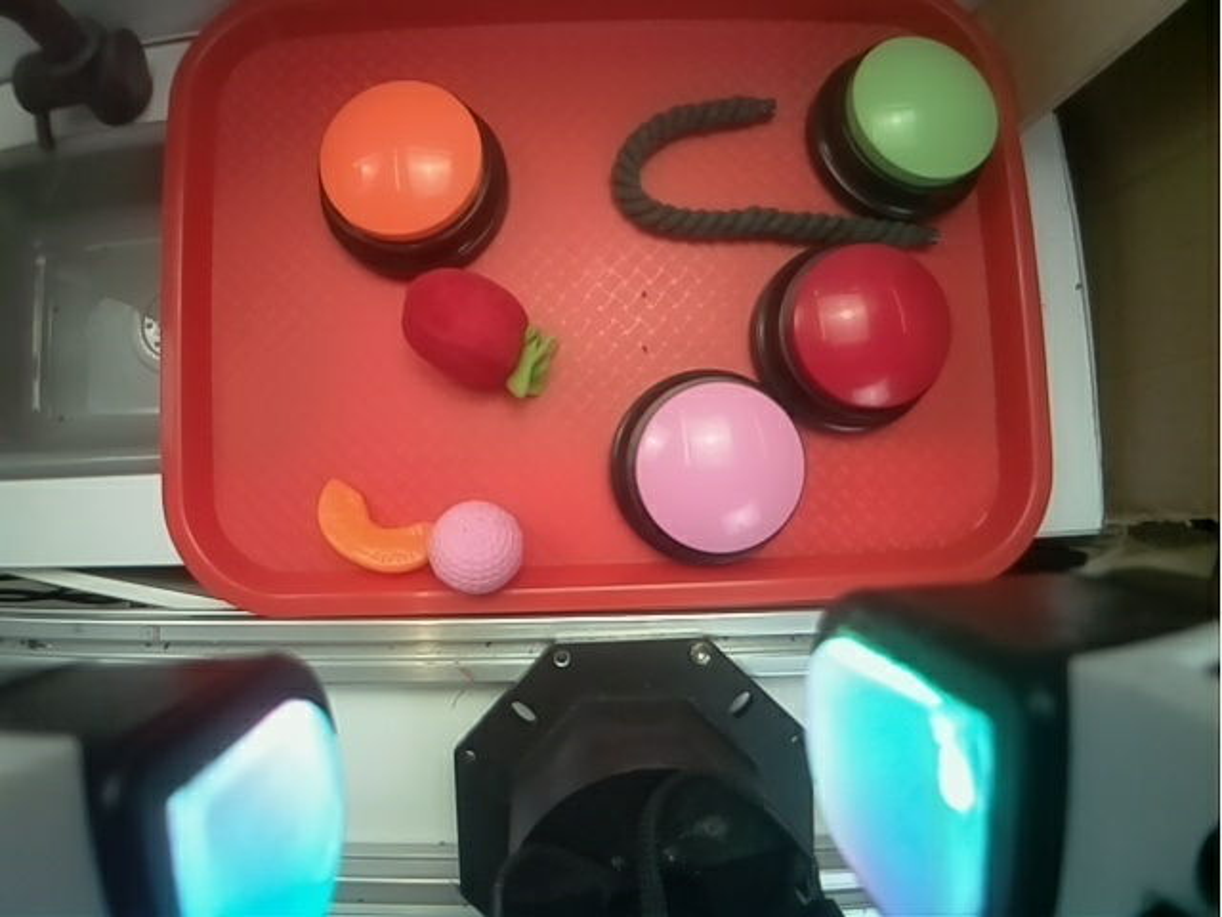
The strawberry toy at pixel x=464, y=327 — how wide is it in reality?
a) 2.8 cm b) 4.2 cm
b
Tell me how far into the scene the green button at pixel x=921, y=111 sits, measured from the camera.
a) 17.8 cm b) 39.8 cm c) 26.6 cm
c
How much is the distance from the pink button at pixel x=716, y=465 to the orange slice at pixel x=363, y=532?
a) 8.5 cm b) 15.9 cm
b
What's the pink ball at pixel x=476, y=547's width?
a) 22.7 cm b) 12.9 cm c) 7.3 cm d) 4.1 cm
d
